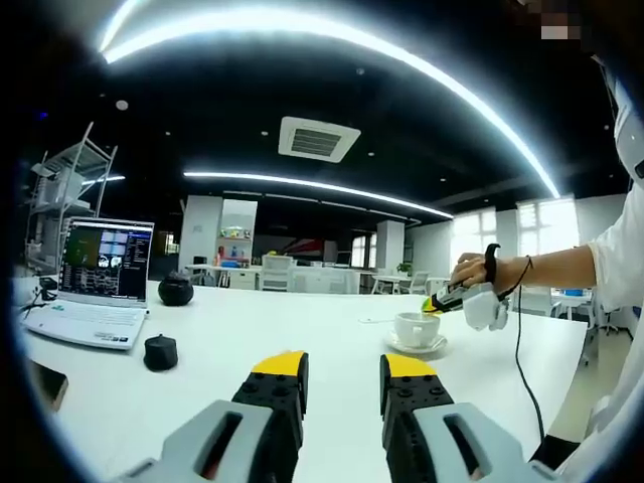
is pixel <281, 237> further away than 700 centimeters from cam
Yes or no? no
How far from pixel <198, 226> is pixel <281, 237>? about 225 centimeters
I'd like the distance from the camera to pixel <198, 226>. about 455 centimeters
